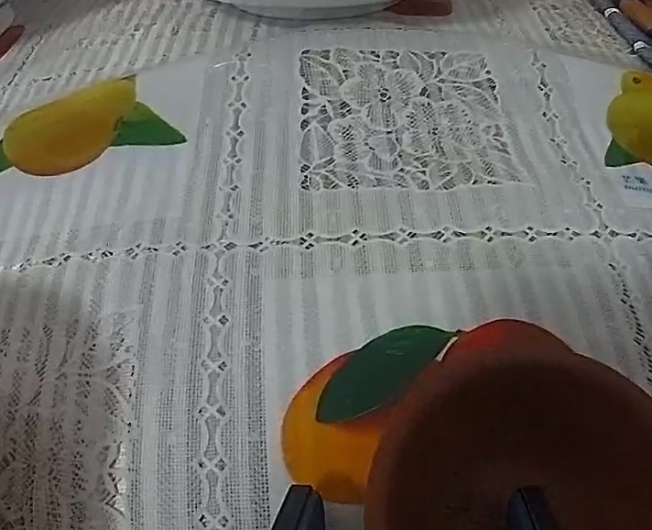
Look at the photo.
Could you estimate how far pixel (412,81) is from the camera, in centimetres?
22.1 centimetres
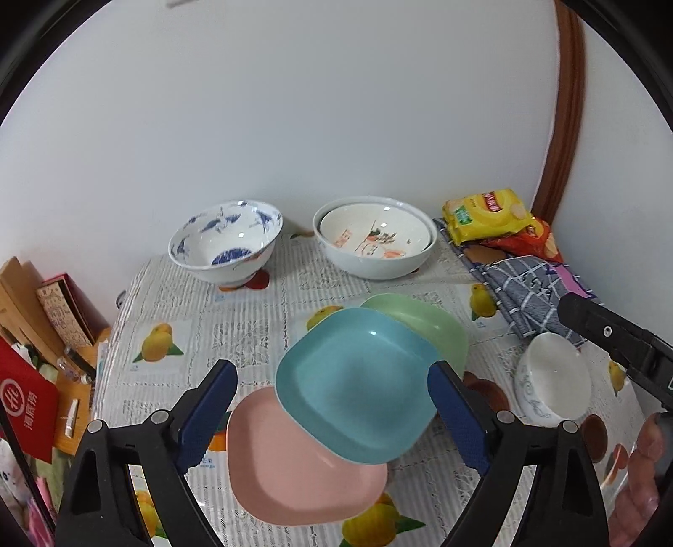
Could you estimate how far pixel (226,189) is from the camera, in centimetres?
40.6 centimetres
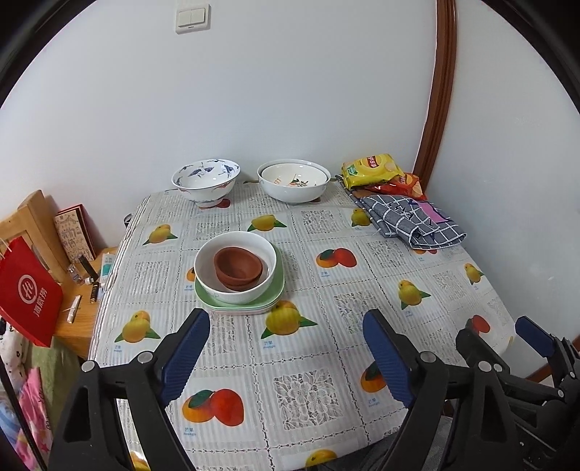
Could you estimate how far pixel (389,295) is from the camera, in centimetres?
37.6 centimetres
